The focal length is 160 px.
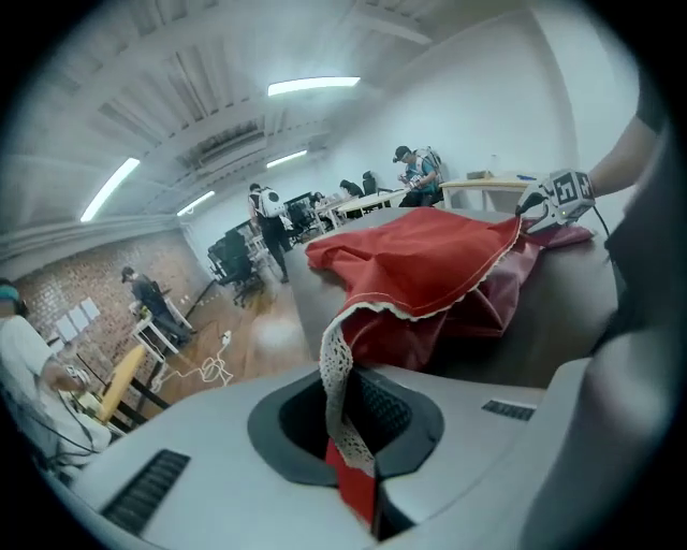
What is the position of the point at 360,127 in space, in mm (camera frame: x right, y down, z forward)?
(395, -3255, 2881)

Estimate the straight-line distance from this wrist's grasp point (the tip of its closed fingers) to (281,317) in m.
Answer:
1.927

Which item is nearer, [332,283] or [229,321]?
[332,283]

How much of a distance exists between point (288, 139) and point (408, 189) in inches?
142.64

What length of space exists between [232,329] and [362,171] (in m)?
4.394

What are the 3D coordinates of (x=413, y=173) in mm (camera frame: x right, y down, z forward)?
(990, -1385, 1938)

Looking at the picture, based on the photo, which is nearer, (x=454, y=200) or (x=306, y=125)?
(x=454, y=200)

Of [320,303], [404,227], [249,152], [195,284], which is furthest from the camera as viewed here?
[195,284]

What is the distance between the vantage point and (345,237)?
578 millimetres

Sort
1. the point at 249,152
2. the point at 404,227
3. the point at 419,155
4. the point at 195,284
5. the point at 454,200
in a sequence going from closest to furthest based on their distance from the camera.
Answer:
the point at 404,227 < the point at 419,155 < the point at 454,200 < the point at 249,152 < the point at 195,284

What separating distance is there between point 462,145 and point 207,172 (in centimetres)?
497.8

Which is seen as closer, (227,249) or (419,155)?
(419,155)

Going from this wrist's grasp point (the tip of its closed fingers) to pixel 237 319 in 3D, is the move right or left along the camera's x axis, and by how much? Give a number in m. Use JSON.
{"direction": "left", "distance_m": 1.584}

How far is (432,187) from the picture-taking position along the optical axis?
1.908 meters

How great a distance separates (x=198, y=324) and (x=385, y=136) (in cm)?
522.0

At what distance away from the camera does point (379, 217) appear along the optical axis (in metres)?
0.959

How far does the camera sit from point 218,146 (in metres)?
2.250

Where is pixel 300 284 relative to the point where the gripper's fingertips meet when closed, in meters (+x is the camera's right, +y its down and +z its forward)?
(-0.151, -0.016, 0.427)

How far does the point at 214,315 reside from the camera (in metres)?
2.595

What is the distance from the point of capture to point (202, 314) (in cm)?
287.2

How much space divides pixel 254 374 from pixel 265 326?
653 mm

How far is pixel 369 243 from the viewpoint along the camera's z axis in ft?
1.683

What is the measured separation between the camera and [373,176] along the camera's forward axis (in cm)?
358.0

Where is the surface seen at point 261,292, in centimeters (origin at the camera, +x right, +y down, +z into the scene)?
(-142.5, 34.5, 267.3)

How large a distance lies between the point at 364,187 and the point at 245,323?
3924 millimetres

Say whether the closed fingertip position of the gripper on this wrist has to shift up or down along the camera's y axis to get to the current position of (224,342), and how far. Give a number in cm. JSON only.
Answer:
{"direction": "down", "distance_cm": 85.2}

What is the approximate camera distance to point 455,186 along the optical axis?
1312mm
